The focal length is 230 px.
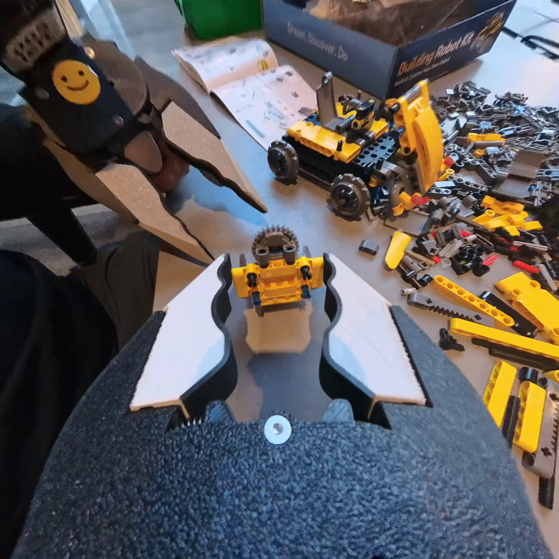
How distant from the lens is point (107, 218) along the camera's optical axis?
119.9cm

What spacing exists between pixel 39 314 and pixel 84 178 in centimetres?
14.1

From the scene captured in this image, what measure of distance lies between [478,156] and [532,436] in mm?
263

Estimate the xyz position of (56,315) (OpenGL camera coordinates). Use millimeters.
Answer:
(-218, -35, -229)

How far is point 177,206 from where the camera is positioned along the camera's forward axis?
0.804ft

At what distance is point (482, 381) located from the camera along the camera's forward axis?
15.2 cm

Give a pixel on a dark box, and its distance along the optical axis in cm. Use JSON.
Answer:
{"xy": [377, 38], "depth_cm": 30.6}

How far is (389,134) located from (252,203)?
0.166 metres

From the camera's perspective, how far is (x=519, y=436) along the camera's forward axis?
131 mm

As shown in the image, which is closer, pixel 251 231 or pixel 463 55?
pixel 251 231

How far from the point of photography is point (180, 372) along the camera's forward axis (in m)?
0.068

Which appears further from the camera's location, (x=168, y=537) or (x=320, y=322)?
(x=320, y=322)

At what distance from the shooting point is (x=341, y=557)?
0.119 ft

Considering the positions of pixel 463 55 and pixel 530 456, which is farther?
pixel 463 55

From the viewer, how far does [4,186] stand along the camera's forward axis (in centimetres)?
25.5

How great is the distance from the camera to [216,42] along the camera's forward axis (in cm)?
44.8

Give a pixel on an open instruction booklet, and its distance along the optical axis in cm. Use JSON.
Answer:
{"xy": [250, 87], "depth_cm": 34.0}

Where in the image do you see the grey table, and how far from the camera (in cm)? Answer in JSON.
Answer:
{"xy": [212, 218], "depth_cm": 23.5}

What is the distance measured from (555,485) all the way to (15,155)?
49.2 centimetres

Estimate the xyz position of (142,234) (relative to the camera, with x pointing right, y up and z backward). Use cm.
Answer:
(-21.3, 7.0, -36.5)
